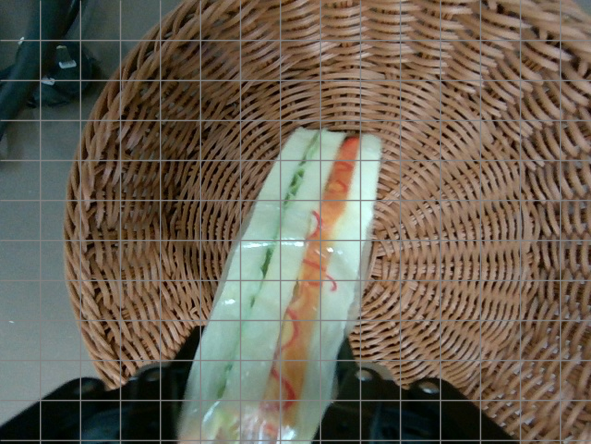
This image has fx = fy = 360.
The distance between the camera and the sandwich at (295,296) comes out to 13.6 centimetres.
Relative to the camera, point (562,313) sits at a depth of 19.2 centimetres.
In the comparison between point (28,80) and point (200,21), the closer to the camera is point (200,21).
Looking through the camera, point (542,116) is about 17.4 centimetres away.
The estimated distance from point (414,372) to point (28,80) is 28.2 centimetres.
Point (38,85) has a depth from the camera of 20.1 centimetres.
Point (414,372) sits 22.0 centimetres from the camera.
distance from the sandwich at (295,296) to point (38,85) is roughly 19.2 centimetres
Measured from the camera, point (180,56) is 16.6 centimetres away.
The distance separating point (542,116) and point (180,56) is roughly 17.6 centimetres.
